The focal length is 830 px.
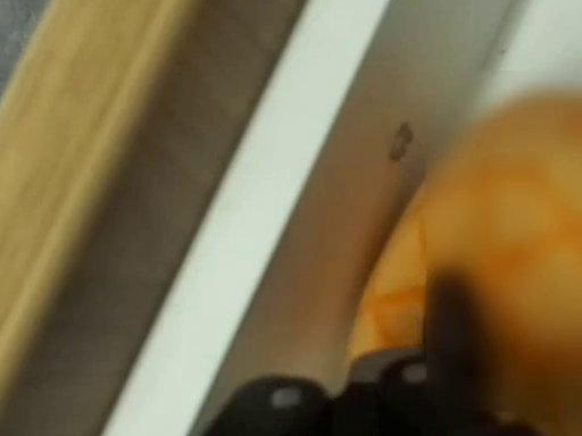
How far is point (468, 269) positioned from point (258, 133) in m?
0.044

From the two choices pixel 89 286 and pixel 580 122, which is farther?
pixel 580 122

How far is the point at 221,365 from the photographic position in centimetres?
13.3

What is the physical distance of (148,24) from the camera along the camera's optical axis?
112 millimetres

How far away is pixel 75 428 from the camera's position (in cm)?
13.0

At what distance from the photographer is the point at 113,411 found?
135 millimetres

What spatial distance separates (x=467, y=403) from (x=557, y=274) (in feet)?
0.122

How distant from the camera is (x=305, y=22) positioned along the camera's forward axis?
136mm

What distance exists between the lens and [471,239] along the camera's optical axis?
14.9 cm

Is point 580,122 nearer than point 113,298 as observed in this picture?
No

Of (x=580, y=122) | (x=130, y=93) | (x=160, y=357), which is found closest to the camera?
(x=130, y=93)

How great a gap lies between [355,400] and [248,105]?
0.158 ft

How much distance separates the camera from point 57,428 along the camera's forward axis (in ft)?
0.413

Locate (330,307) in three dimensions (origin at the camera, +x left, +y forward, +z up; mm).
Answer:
(-8, 164, -17)

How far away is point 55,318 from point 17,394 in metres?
0.011

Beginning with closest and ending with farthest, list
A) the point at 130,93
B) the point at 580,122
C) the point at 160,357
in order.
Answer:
the point at 130,93
the point at 160,357
the point at 580,122

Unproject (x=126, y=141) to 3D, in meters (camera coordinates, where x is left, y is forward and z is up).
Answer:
(0.020, 0.113, 0.010)

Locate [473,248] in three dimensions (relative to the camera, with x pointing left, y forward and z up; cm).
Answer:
(-3.3, 14.8, -0.5)

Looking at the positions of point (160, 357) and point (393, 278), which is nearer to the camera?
point (160, 357)

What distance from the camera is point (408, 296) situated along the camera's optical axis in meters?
0.155

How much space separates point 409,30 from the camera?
0.148 m

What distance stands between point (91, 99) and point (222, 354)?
0.043m

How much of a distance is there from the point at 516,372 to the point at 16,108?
0.085 metres
